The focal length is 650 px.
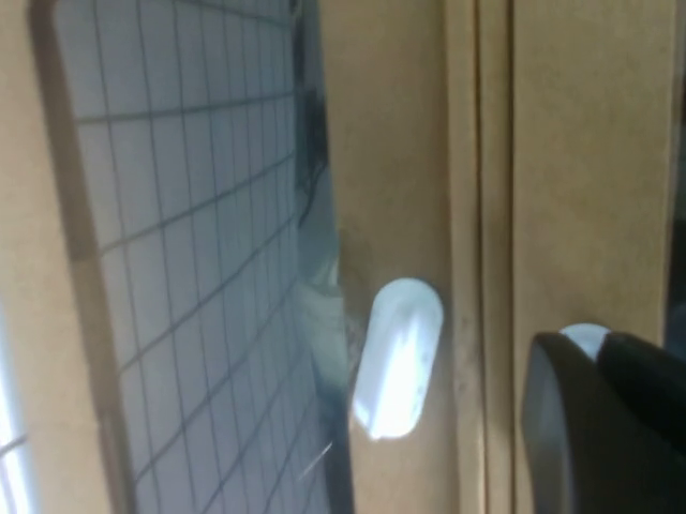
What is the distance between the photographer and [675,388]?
0.316 ft

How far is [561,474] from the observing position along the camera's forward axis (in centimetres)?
7.1

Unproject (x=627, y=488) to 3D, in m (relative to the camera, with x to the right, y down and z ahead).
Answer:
(0.030, 0.023, 0.067)

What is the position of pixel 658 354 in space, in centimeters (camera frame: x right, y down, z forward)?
(5.2, 1.5, 10.6)

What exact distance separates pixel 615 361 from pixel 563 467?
0.048 metres

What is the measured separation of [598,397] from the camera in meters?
0.091

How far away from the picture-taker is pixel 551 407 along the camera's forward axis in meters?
0.089

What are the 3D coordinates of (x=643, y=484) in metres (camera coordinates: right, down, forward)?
(0.032, 0.023, 0.067)

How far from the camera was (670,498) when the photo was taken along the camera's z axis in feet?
0.210

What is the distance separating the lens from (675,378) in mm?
97

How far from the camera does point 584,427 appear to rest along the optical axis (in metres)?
0.081

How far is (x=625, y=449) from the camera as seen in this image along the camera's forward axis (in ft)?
0.250

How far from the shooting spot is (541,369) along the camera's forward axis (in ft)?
0.332
